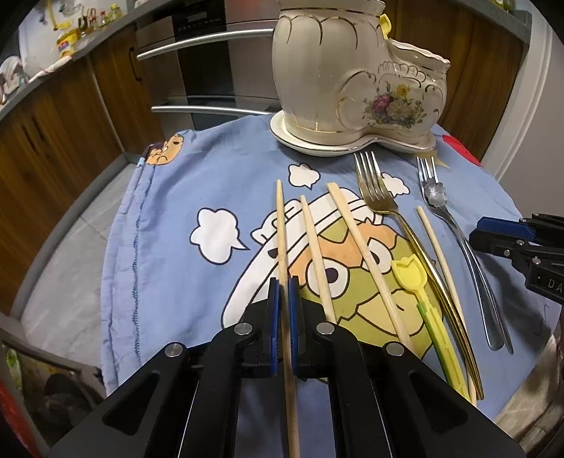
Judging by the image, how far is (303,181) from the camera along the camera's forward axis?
184 millimetres

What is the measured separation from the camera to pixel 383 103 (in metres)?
0.151

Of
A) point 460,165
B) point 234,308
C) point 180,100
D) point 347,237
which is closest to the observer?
point 234,308

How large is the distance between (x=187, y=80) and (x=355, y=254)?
2.244 feet

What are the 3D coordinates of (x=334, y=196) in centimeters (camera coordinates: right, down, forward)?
(4.0, -2.5, 17.0)

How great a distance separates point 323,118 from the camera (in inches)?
6.27

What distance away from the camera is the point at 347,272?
0.443ft

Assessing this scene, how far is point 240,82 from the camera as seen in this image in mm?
482

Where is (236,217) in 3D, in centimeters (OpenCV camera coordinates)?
(-3.3, -0.8, 16.0)

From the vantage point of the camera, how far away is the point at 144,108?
2.217 feet

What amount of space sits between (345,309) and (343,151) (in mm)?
126

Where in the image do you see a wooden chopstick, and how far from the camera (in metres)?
(281, 222), 0.156 metres

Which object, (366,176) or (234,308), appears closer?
(234,308)

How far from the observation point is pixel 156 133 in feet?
2.521

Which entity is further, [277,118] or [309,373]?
[277,118]

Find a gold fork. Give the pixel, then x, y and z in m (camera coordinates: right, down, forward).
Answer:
(376,193), at (0.078, -0.030, 0.173)

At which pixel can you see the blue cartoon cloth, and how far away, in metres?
[168,266], 0.135 metres

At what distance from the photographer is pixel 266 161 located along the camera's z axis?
0.196 meters

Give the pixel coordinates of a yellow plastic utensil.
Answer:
[412,277]

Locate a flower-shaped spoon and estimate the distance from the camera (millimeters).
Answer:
[433,193], 171 millimeters

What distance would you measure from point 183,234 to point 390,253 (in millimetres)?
146

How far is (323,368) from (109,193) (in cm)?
131.1
